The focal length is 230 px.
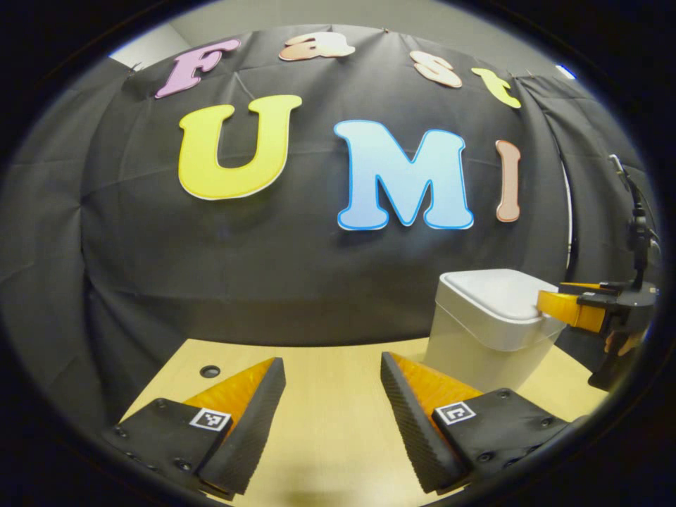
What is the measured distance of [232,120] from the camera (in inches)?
16.87

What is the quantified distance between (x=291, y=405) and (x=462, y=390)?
0.42m

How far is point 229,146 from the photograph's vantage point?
0.44 meters

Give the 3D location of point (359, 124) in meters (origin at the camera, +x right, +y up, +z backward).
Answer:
(0.056, 0.353, -0.461)

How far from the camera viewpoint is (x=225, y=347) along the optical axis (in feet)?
1.80

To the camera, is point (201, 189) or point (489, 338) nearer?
point (489, 338)

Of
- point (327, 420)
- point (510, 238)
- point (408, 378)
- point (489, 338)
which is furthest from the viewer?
point (510, 238)

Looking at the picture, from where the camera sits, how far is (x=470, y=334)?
0.27 meters

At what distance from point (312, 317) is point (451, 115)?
29.48 inches

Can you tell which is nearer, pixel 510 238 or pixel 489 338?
pixel 489 338

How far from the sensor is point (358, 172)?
48.5cm

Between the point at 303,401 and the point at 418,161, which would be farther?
the point at 418,161

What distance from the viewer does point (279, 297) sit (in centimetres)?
53.8

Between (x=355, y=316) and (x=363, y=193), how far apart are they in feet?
1.15

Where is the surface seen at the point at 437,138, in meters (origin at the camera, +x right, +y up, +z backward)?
(0.265, 0.344, -0.478)

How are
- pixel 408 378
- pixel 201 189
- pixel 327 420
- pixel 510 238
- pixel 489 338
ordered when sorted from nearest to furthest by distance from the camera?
pixel 408 378 < pixel 489 338 < pixel 327 420 < pixel 201 189 < pixel 510 238

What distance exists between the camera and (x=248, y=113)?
1.407 feet

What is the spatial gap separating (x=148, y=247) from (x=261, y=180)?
0.40 m

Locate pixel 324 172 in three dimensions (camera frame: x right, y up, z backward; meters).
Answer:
(-0.028, 0.212, -0.484)

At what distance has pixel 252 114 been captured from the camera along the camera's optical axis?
1.416ft

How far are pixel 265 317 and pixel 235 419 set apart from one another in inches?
20.46

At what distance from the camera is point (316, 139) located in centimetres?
46.8

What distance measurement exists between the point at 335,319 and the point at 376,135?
535 mm
